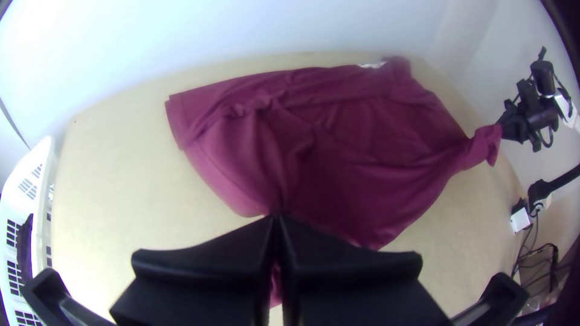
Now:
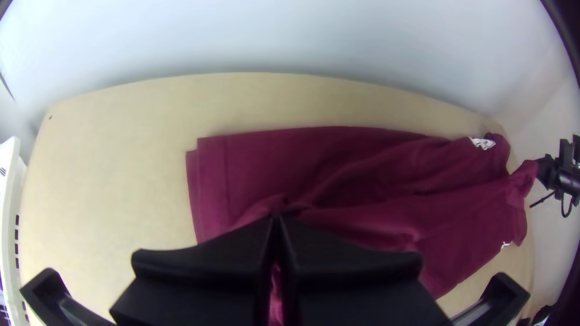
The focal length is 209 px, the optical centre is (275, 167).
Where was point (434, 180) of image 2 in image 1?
[309, 87]
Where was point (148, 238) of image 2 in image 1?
[147, 142]
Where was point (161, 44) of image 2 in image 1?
[137, 71]
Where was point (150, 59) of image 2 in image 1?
[131, 82]
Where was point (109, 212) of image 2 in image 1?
[125, 140]
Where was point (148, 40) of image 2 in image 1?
[129, 69]
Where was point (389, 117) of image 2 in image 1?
[276, 68]
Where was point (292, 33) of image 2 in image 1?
[214, 44]
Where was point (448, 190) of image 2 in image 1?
[327, 92]
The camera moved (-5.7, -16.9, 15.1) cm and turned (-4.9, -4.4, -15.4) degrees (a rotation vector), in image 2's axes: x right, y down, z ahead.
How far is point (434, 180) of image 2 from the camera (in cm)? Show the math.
In image 1: (309, 87)
Lens distortion: too large to triangulate
Depth by eye ≈ 19.5 cm
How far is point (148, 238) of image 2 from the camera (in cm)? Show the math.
In image 1: (147, 142)
Lens distortion: too large to triangulate
Depth by eye ≈ 13.7 cm
